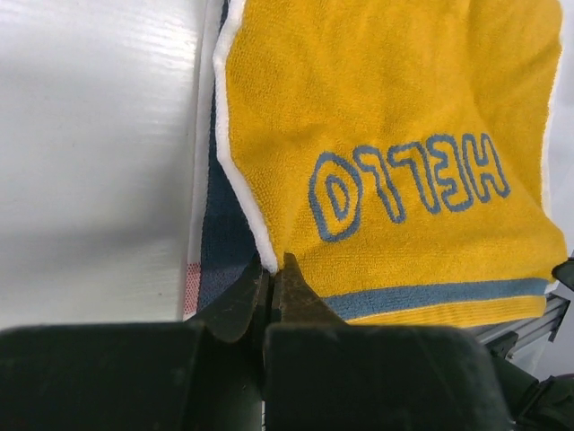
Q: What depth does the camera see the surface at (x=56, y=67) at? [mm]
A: 116mm
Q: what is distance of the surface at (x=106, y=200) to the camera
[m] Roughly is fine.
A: 0.14m
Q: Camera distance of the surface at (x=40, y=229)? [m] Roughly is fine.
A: 0.13m
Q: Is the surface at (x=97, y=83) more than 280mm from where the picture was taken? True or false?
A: false
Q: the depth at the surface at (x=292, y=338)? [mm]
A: 33mm
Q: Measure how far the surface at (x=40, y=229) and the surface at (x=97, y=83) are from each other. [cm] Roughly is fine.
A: 6cm
